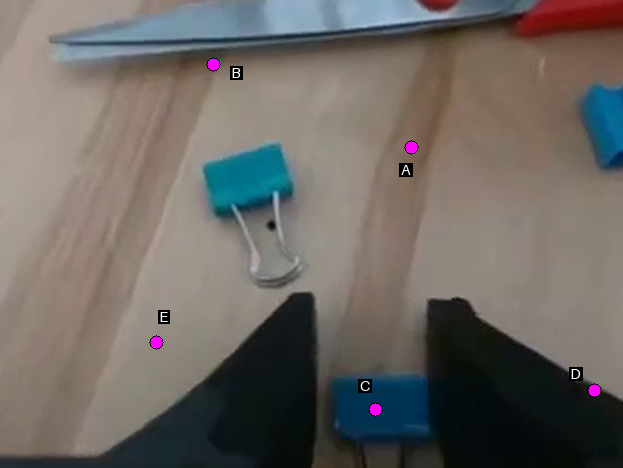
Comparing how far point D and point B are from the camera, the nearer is point D.
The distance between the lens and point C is 10.0 centimeters.
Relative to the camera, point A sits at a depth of 12.0 centimeters.
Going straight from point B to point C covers 7.4 centimeters.
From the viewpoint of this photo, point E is 10.9 centimeters away.
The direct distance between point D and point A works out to 6.0 centimeters.
